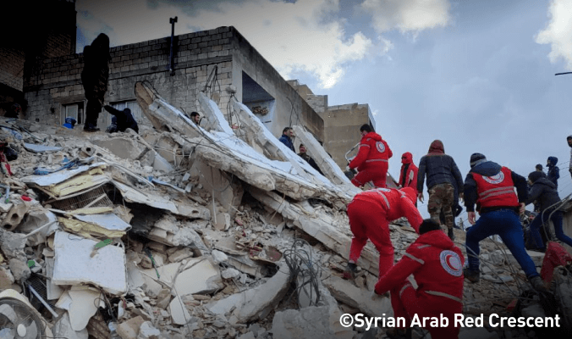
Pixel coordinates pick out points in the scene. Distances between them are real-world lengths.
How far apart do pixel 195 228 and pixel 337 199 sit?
2.18 metres

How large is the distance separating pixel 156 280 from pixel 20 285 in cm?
117

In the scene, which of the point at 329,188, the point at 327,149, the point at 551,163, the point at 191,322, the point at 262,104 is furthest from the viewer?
the point at 327,149

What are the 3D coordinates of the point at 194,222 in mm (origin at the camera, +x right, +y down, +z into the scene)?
(-1137, 655, 5277)

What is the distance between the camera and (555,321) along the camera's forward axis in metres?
3.22

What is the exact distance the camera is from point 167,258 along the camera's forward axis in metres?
4.65

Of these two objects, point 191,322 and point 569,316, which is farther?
point 191,322

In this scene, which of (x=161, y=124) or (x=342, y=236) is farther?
(x=161, y=124)

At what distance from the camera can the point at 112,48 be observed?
13039 mm

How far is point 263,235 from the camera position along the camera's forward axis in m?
5.36

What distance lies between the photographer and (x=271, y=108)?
1430 cm

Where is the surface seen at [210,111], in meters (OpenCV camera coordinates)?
(-1.47, -1.13, 8.27)

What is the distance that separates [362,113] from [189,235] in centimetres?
1594

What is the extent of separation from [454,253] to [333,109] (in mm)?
17299

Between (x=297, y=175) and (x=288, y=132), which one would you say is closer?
(x=297, y=175)

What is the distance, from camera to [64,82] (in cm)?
1351

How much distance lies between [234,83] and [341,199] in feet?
21.4

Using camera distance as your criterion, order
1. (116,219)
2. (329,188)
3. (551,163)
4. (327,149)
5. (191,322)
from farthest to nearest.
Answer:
(327,149)
(551,163)
(329,188)
(116,219)
(191,322)

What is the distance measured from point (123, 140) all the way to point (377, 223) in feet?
14.5

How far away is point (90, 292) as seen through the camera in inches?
144

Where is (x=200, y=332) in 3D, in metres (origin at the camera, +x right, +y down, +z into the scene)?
(-0.74, 1.41, 3.70)

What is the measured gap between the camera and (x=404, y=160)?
727 centimetres

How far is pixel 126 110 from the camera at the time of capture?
808 cm
